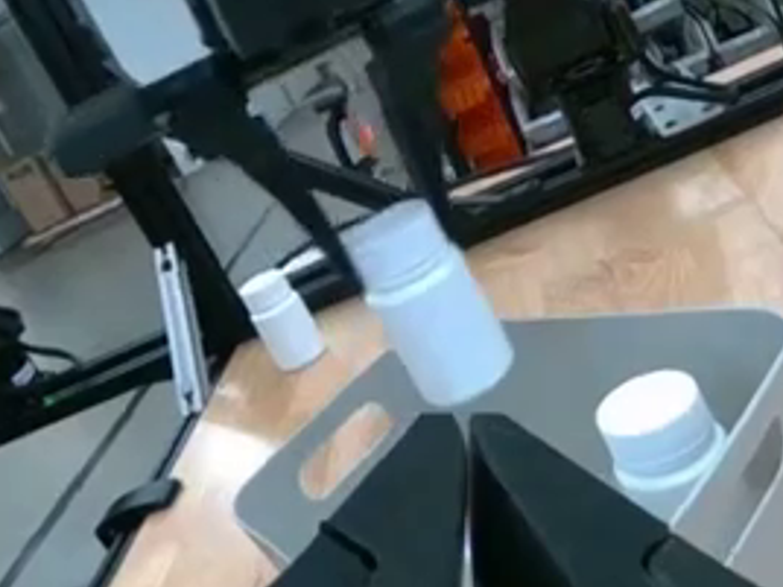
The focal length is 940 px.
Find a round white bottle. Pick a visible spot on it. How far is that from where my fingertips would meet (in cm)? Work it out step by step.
Where the fingertips would meet: pixel (454, 447), depth ≈ 10.9 cm
Round white bottle: pixel (661, 430), depth ≈ 30.7 cm
Ahead = object depth - fingertip depth = 30.7 - 10.9 = 19.8 cm
Right of the fingertips ≈ 8.7 cm
Down from the fingertips ≈ 2.9 cm
Distance = √(ahead² + right² + down²) = √(19.8² + 8.7² + 2.9²) = 21.8 cm
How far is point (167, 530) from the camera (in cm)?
59.6
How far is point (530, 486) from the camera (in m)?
0.083
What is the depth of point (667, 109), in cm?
79.1
